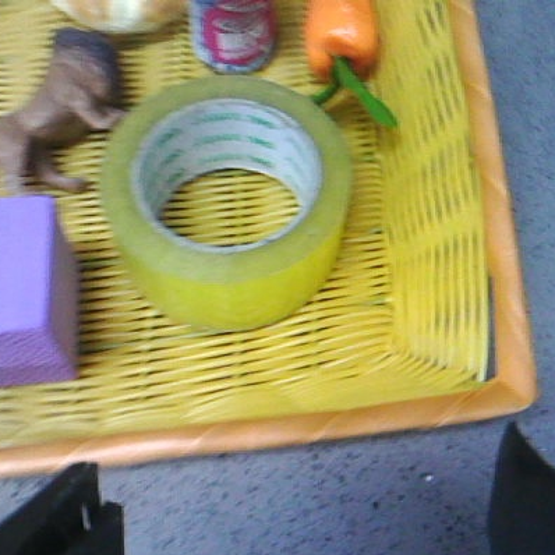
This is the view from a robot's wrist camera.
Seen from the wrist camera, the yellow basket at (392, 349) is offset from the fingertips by 0.04 meters to the right.
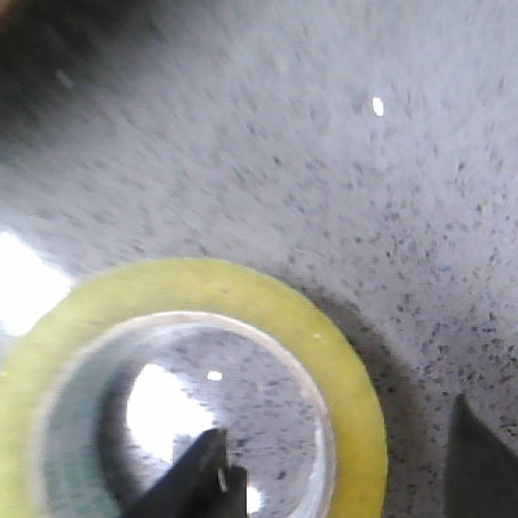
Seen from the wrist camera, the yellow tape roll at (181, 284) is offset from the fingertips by 0.04 meters to the left.
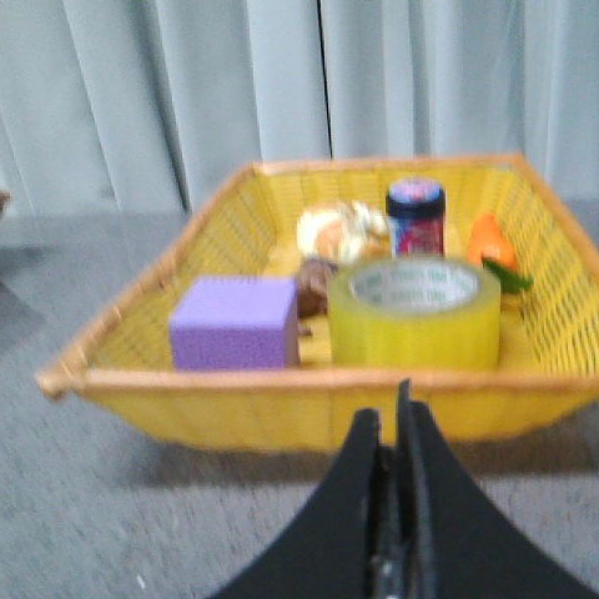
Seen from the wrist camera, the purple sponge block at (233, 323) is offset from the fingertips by 0.08 meters to the left.
